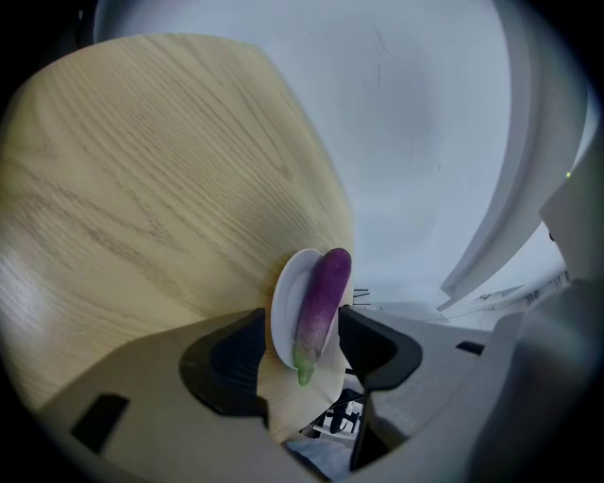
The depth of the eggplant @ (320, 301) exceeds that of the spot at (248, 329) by 84 mm.
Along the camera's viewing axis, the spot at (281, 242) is 162 mm out.
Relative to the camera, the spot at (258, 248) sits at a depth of 132 mm.
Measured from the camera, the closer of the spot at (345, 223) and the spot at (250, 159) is the spot at (250, 159).
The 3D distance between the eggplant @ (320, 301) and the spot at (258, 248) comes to 90 mm.
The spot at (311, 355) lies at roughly 133 mm from the camera.
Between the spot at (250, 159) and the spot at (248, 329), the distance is 151 mm.
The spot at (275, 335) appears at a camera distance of 128 mm.
